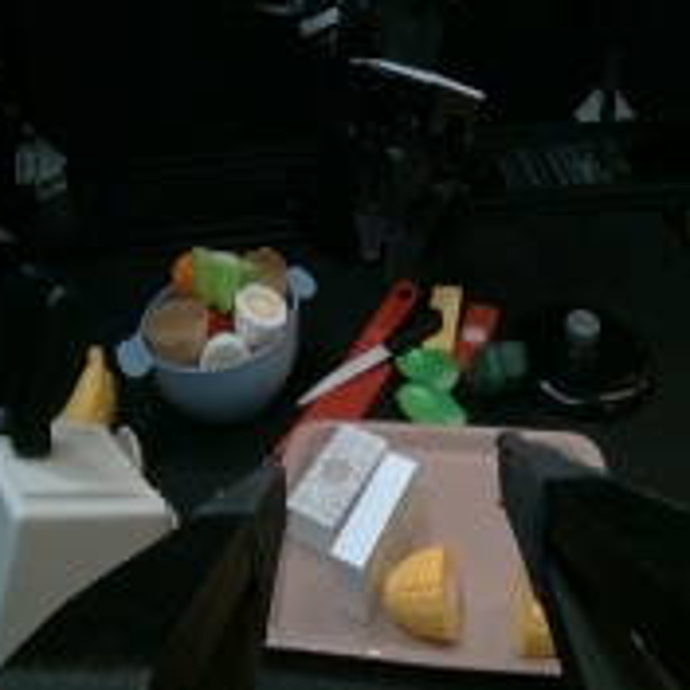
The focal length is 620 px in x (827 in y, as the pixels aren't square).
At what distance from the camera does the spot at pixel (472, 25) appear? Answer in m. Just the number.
0.846
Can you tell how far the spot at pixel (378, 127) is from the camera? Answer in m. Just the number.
0.478
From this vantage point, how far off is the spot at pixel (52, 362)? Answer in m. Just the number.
0.278
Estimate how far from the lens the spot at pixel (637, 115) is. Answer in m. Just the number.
0.873
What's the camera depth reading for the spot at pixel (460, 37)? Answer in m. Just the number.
0.852
